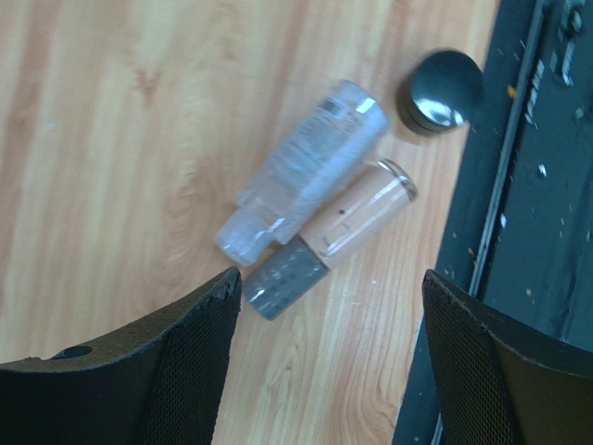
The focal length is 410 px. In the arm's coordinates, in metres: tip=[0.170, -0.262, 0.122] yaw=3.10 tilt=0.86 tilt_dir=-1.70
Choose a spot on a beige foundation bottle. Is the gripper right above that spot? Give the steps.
Beige foundation bottle: at (333, 235)
Where the gripper would land: (317, 260)
Offset right in the picture ≈ 0.008 m
Offset up in the picture ≈ 0.014 m
Picture right, in the arm's axes = (cos(yaw), sin(yaw)) = (cos(3.10), sin(3.10)) = (-0.999, 0.042)
Picture up, in the arm's axes = (-sin(yaw), cos(yaw)) = (-0.042, -0.999)
Move = offset right × picture right + offset up × picture up = 0.008 × (-0.999, 0.042) + 0.014 × (-0.042, -0.999) = (-0.009, -0.014) m
New position = tip + move = (0.170, -0.262) + (-0.009, -0.014) = (0.161, -0.276) m
Distance to move = √((-0.009)² + (-0.014)²) = 0.017 m
Lined up (within 0.02 m)? 0.017 < 0.02, so yes
